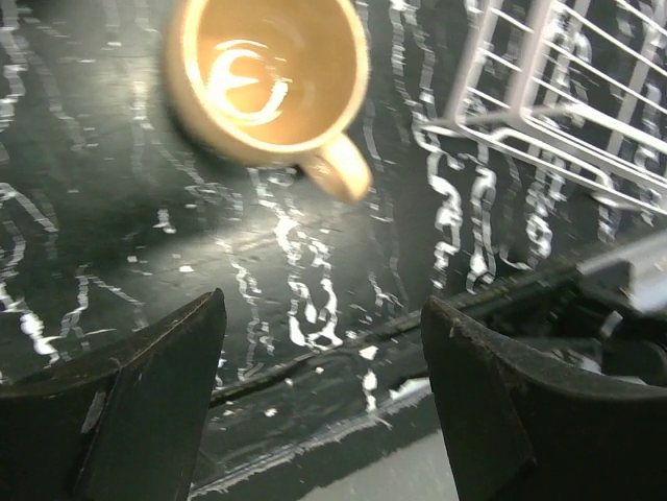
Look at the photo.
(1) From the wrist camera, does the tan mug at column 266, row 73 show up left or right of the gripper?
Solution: left
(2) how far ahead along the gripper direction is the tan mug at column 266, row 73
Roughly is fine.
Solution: about 16 cm
